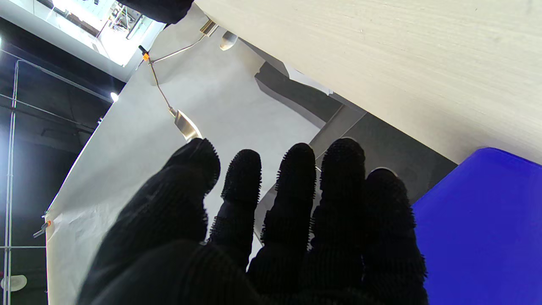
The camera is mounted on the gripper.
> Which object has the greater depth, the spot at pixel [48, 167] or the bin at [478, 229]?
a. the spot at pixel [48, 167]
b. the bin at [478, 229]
a
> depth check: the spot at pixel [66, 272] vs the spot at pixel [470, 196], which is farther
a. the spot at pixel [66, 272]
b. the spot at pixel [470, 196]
a
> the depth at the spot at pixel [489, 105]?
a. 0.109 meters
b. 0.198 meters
b
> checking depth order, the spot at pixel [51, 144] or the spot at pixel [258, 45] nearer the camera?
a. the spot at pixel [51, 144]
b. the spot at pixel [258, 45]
b
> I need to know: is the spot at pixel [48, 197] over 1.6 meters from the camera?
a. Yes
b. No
a
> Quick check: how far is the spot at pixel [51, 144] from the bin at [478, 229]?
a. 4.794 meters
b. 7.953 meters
a
